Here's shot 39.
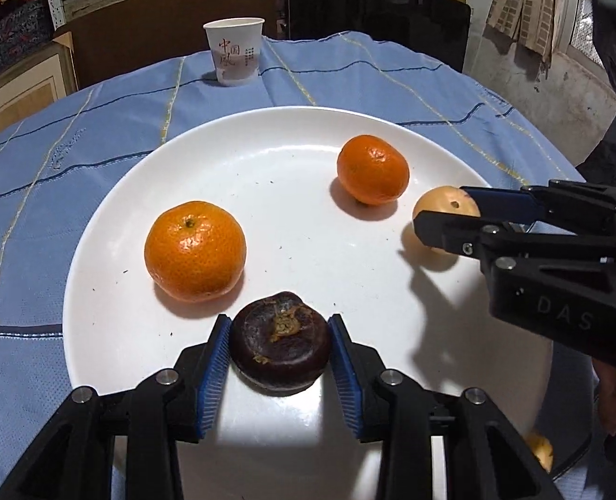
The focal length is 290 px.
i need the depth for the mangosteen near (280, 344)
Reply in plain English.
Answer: Estimated at 10.4 centimetres.
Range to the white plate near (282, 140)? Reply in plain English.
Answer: Somewhere near 20.0 centimetres.
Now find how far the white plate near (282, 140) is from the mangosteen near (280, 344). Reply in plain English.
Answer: They're about 15.0 centimetres apart.
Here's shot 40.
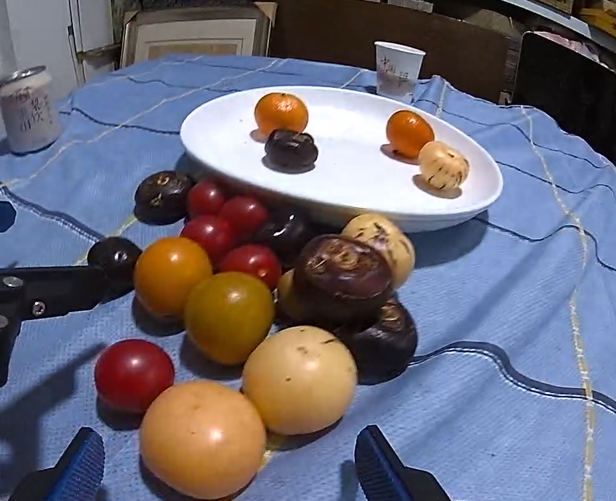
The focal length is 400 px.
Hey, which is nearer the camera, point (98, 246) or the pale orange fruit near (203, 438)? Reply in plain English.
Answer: The pale orange fruit near (203, 438) is closer to the camera.
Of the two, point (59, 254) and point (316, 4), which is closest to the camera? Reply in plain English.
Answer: I'd say point (59, 254).
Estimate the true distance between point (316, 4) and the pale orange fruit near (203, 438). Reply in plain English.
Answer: Somewhere around 151.0 centimetres.
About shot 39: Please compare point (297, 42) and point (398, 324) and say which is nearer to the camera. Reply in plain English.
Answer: It looks like point (398, 324) is nearer.
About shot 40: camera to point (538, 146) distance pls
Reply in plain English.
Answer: I'd estimate 52.1 centimetres.
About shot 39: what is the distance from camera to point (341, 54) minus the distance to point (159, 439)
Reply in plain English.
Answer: Point (341, 54) sits 34.7 centimetres further back.
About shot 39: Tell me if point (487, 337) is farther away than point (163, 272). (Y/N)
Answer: Y.
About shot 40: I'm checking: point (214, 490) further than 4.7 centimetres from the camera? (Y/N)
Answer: Y.
